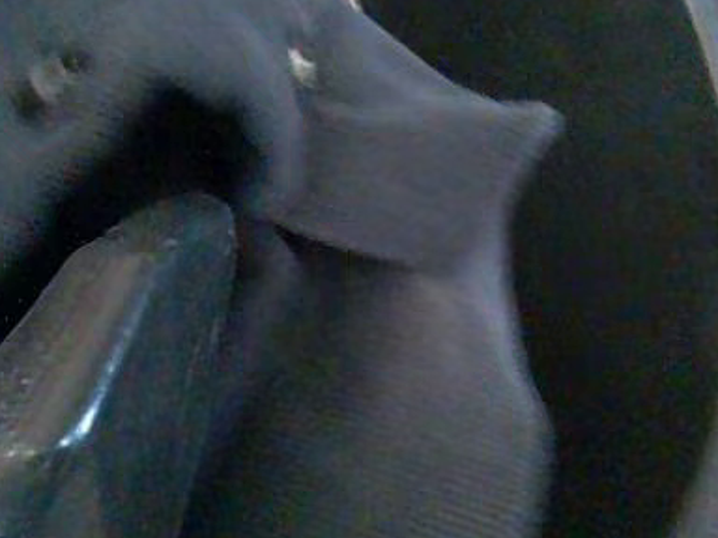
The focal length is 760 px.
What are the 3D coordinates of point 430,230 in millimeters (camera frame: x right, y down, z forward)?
(11, -6, 119)

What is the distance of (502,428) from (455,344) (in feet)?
0.047

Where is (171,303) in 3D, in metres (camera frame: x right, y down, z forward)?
(-0.018, 0.003, 0.072)

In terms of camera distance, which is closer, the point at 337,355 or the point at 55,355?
the point at 55,355

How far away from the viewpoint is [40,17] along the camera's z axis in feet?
0.323

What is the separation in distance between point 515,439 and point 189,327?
0.057 meters

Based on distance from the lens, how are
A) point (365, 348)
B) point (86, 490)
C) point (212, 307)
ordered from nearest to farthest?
point (86, 490), point (212, 307), point (365, 348)

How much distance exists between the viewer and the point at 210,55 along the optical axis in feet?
0.305

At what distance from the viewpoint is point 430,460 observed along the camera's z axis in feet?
0.358

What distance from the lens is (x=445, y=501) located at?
0.346ft

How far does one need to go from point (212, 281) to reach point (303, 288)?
0.120ft

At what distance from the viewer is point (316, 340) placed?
0.397 feet

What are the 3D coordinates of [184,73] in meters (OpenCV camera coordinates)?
(-0.022, -0.024, 0.091)

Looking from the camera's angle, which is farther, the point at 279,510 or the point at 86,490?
the point at 279,510

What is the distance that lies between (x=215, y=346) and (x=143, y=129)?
0.029 m

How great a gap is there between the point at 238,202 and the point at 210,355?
0.030 m

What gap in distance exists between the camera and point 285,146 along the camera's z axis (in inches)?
4.17

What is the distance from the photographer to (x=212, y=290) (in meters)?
0.083

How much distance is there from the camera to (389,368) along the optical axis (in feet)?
0.385

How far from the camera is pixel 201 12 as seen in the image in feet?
0.314

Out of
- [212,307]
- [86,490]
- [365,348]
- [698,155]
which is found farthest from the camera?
[698,155]

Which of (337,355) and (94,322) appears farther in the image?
(337,355)

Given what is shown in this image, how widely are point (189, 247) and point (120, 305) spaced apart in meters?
0.012
